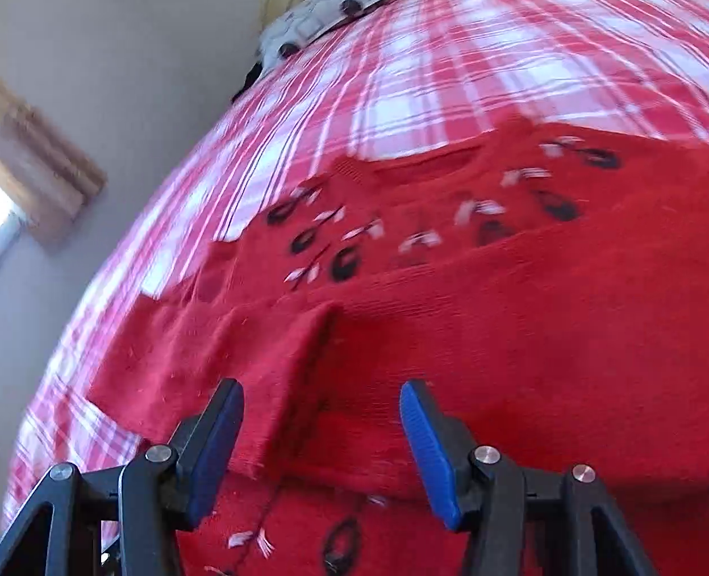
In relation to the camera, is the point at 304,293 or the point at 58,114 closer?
the point at 304,293

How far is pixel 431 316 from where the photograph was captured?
158 mm

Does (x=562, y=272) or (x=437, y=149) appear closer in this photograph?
(x=562, y=272)

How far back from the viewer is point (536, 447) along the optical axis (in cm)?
10.0

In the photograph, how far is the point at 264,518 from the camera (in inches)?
5.24

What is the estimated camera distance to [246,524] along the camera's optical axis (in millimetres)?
134

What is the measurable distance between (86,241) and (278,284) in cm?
142.4

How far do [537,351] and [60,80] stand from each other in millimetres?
1923

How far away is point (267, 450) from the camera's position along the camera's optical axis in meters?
0.144

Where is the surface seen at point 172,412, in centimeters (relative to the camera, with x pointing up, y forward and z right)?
(-8.1, 19.4, -11.7)

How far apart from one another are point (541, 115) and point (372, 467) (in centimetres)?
25.8

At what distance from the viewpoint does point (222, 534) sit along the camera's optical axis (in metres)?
0.135

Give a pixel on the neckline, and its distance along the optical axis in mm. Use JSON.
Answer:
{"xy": [430, 170], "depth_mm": 230}

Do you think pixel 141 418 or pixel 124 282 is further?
pixel 124 282

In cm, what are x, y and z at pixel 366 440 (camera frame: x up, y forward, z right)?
(-6.3, 13.5, 0.6)

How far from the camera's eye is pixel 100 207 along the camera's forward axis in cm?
119.8

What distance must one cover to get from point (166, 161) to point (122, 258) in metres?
1.203

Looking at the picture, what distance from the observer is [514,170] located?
0.185 metres
